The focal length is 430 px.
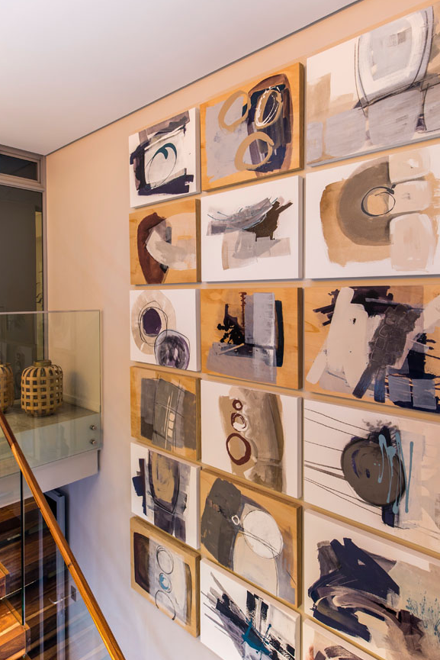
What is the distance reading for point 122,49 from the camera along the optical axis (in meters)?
1.97

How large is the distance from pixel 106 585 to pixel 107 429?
1115 mm

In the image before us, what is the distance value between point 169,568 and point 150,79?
2785 millimetres

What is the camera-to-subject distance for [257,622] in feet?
7.01

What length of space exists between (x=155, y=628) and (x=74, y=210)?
2.89 m

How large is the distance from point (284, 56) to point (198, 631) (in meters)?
2.98

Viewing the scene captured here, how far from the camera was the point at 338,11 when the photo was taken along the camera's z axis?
1.68 meters

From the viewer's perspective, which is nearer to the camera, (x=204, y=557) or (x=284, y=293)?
(x=284, y=293)

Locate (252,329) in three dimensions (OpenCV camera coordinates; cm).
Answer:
(15, -1, 202)

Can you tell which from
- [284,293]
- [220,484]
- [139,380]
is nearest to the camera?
[284,293]

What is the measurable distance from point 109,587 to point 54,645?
0.96 metres

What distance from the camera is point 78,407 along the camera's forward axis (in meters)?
3.00

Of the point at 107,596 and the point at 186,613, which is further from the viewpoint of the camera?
the point at 107,596

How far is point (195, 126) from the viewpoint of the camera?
220cm

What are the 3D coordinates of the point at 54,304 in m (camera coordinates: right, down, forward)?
(-1.39, -0.23, 3.54)

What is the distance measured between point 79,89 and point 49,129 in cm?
72

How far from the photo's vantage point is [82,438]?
2.98 m

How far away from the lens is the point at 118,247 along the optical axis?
9.26ft

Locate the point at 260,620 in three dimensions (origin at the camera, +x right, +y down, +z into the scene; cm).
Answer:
(19, 137, 212)

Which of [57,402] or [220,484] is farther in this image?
[57,402]

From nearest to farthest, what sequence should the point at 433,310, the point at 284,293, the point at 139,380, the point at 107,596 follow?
the point at 433,310
the point at 284,293
the point at 139,380
the point at 107,596

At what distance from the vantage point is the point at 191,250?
7.45 ft

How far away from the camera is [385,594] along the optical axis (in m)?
1.69
